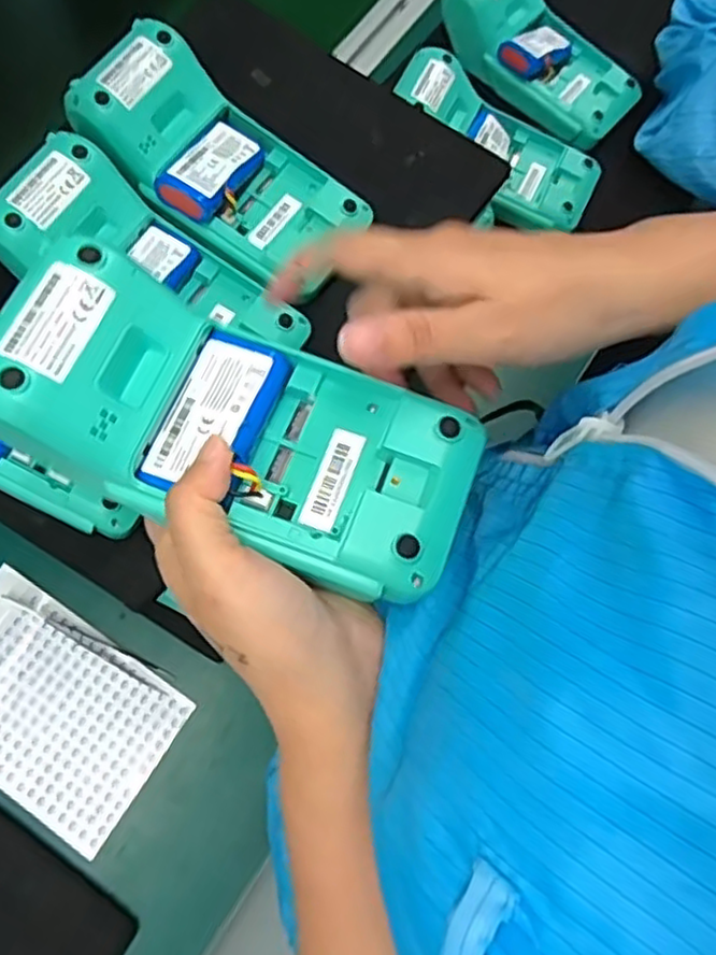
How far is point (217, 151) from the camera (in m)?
0.392
